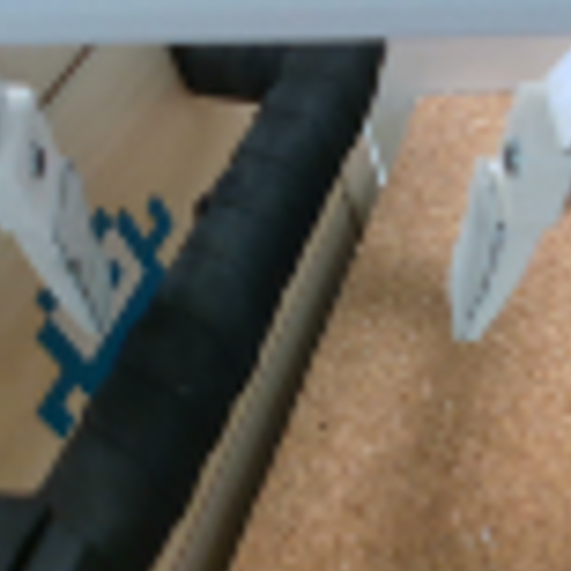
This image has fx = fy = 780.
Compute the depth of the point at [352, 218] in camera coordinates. That's 44.4 centimetres.
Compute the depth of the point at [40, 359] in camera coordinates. That's 24.4 centimetres.
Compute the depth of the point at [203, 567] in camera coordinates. That's 33.3 centimetres.
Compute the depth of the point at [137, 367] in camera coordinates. That's 18.2 centimetres.
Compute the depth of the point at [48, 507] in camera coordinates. That's 16.4 centimetres.
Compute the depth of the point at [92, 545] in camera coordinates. That's 15.9 centimetres.
